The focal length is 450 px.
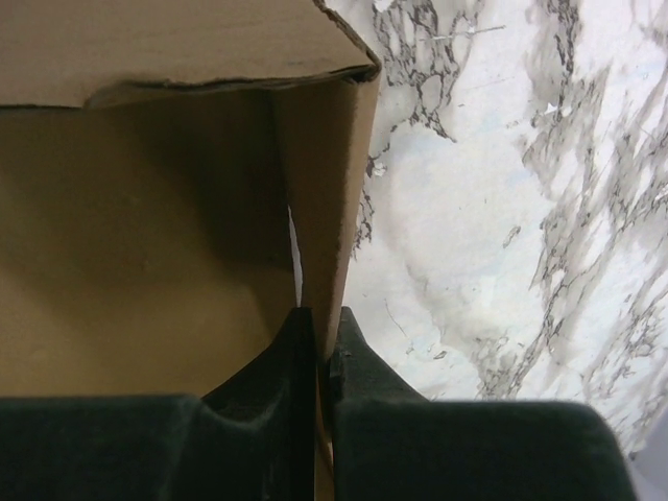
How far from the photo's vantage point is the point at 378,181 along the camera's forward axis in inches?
6.48

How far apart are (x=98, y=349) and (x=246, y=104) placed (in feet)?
0.32

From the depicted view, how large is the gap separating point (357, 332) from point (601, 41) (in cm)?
14.6

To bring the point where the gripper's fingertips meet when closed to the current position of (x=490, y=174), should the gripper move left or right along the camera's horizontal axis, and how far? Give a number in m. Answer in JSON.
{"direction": "right", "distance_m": 0.066}

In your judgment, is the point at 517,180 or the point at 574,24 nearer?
the point at 574,24

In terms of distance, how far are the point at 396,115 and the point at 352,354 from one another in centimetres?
8.8

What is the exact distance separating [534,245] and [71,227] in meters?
0.20

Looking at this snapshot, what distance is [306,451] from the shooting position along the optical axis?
0.307ft

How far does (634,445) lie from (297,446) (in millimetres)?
655

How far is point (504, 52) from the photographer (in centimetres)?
15.2

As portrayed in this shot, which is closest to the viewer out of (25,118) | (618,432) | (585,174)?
(25,118)

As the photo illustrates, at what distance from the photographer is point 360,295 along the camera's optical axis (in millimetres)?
197

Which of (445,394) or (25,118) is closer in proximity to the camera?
(25,118)

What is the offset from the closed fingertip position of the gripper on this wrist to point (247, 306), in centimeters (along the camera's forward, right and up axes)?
(2.2, -3.0, -0.1)

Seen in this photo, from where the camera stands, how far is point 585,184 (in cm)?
21.1

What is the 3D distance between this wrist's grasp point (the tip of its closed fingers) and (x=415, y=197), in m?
0.06

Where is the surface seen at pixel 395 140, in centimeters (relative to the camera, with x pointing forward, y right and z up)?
(15.6, 2.1, 3.8)

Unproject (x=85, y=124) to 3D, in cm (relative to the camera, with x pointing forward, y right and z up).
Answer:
(11.4, -6.2, 3.2)

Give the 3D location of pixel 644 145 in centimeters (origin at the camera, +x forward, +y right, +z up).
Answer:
(21.2, 14.8, 5.0)

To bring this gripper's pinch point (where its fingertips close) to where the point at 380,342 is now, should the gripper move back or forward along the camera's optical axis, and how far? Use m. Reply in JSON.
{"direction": "forward", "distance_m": 0.073}

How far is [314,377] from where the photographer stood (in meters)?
0.11

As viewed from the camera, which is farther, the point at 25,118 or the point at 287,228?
the point at 287,228

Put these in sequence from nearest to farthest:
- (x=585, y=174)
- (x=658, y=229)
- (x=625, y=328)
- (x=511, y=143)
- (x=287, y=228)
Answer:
(x=287, y=228) < (x=511, y=143) < (x=585, y=174) < (x=658, y=229) < (x=625, y=328)

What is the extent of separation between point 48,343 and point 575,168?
0.721 feet

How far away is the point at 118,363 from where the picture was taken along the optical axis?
0.536ft

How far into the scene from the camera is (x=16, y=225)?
122 mm

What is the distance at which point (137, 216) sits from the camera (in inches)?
5.27
